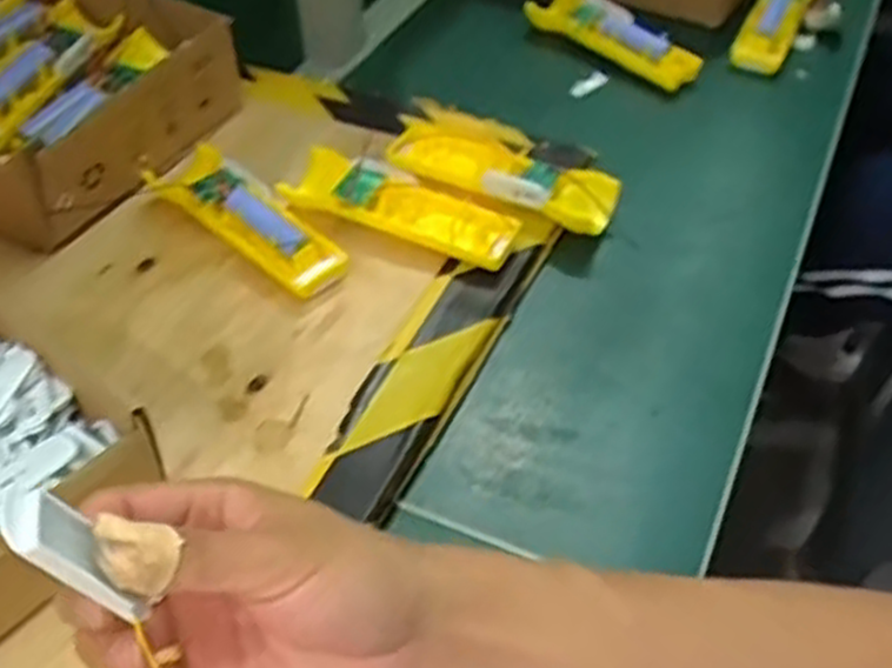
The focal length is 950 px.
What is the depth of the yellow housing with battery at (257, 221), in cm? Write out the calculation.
Opposite edges: (150, 171), (320, 292)
Real span ≈ 13.8 cm
Span in the image = √((320 − 150)² + (292 − 171)²) = 209 px
Distance from the camera = focal length × real span ÷ span in the image = 950 × 13.8 ÷ 209 = 62.7 cm
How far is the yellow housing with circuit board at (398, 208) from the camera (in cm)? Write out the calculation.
Opposite edges: (278, 184), (505, 261)
Real span ≈ 16.2 cm
Span in the image = √((505 − 278)² + (261 − 184)²) = 240 px
Distance from the camera = focal length × real span ÷ span in the image = 950 × 16.2 ÷ 240 = 64.1 cm
